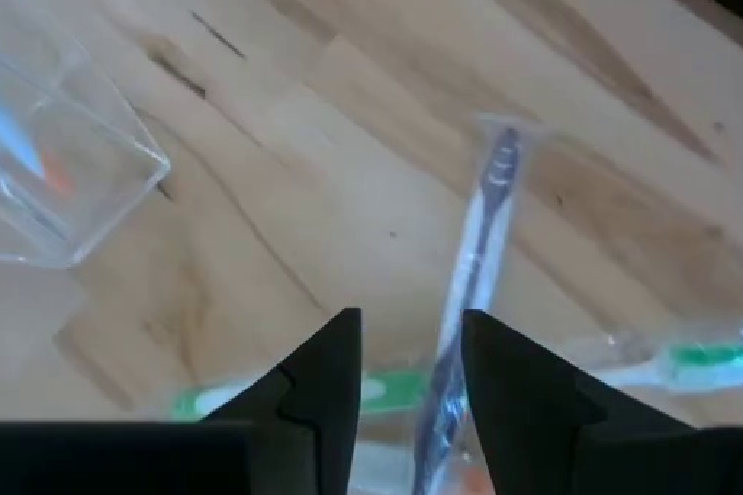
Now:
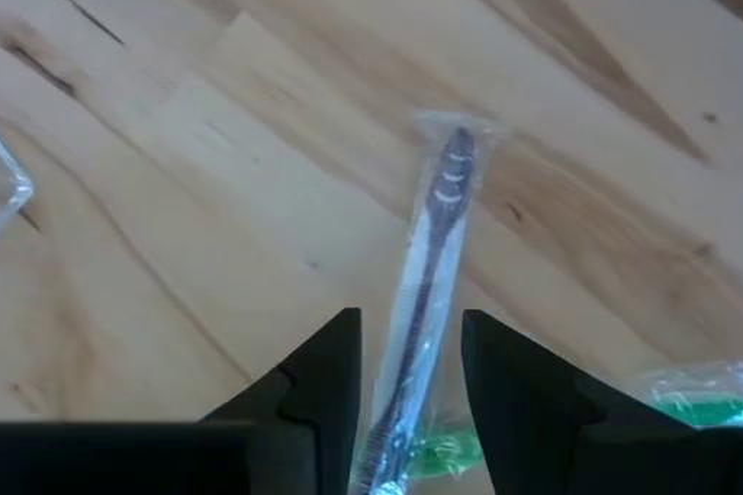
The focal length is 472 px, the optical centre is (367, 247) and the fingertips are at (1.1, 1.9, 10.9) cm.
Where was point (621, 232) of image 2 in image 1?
[644, 215]
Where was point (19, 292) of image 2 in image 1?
[154, 250]
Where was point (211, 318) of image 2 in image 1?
[309, 277]
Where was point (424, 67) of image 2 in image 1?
[482, 79]
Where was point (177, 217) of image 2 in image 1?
[284, 194]
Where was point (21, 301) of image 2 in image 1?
[155, 257]
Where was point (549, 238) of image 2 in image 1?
[583, 217]
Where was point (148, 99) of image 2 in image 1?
[263, 101]
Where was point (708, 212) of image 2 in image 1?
[719, 202]
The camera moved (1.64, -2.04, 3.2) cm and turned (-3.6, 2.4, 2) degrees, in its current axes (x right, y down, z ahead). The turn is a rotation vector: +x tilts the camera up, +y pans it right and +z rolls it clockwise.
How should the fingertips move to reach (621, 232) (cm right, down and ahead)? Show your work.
In image 1: (644, 215)
Lens distortion: small
With the camera's turn undone = (644, 215) rotated by (3.6, -2.4, -2) degrees = (618, 177)
Shift in y = 177 - 232 = -55 px
Pixels from centre = 177 - 247 = -70 px
Depth = (focal length * move down - pixels from centre * move ahead) / shift = (472 * (-2.04) - (-70) * 3.2) / (-55) = (-962.88 - (-224)) / (-55) = -738.88 / (-55) = 13.4 cm
Right of the camera = (x - centre x) * depth / focal length = (621 - 367) * 13.4 / 472 = 7.2 cm
Down from the camera = (y - centre y) * depth / focal length = (232 - 247) * 13.4 / 472 = -0.4 cm
From the fingertips = (right, down, depth) - fingertips = (7.2, -0.4, 13.4) - (1.1, 1.9, 10.9) = (6.1, -2.3, 2.5) cm
Is that point where the fingertips would close? no
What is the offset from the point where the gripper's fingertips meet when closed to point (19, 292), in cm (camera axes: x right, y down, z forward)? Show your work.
In image 1: (154, 250)
Lens distortion: small
With the camera's turn undone = (154, 250) rotated by (3.6, -2.4, -2) degrees = (129, 228)
Shift in x = 129 - 19 = 110 px
Pixels from centre = 129 - 367 = -238 px
Depth = (focal length * move right - pixels from centre * move ahead) / shift = (472 * 1.64 - (-238) * 3.2) / 110 = (774.08 - (-761.6)) / 110 = 1535.68 / 110 = 14.0 cm
Right of the camera = (x - centre x) * depth / focal length = (19 - 367) * 14.0 / 472 = -10.3 cm
Down from the camera = (y - centre y) * depth / focal length = (292 - 247) * 14.0 / 472 = 1.3 cm
From the fingertips = (right, down, depth) - fingertips = (-10.3, 1.3, 14.0) - (1.1, 1.9, 10.9) = (-11.4, -0.6, 3.1) cm
Is that point where the fingertips would close? no
